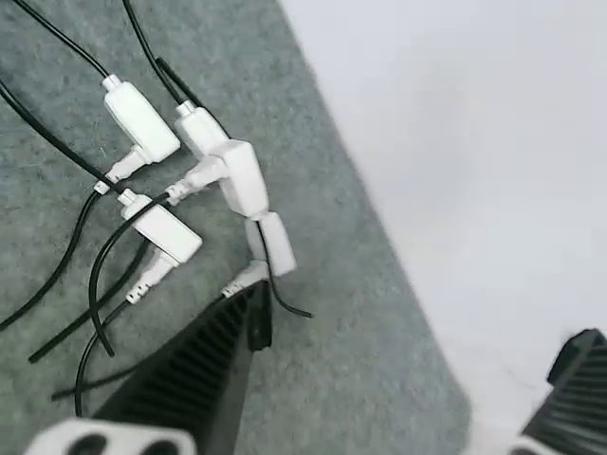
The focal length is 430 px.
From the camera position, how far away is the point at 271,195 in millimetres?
377

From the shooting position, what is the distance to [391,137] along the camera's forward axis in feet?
1.341

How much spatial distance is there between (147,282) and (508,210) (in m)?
0.308

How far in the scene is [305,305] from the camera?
0.405m

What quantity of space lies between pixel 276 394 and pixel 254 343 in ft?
0.970

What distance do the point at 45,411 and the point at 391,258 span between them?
354 millimetres

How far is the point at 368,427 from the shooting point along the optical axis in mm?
465

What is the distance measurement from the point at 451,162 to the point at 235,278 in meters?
0.218

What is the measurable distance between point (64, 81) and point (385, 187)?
11.80 inches

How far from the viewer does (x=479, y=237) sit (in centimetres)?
42.3

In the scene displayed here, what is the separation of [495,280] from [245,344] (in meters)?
0.397

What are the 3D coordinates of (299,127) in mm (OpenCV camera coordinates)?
(-12, -94, 400)

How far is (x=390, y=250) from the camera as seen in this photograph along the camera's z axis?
493 mm

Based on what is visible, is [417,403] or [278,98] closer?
[278,98]

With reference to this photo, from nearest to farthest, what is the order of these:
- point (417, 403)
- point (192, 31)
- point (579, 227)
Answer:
point (192, 31)
point (579, 227)
point (417, 403)

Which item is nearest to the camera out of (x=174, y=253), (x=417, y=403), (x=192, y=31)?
(x=174, y=253)

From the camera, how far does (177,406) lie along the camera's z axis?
8.3 centimetres

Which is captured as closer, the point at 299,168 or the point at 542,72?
the point at 542,72

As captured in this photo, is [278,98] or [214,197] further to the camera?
[278,98]

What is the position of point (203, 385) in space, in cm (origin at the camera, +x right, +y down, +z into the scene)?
(-2.2, 3.2, 8.8)

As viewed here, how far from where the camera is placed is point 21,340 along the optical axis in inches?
9.91

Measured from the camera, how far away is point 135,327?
0.977ft

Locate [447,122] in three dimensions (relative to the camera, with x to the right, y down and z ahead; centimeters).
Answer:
(11.5, -9.0, 36.7)
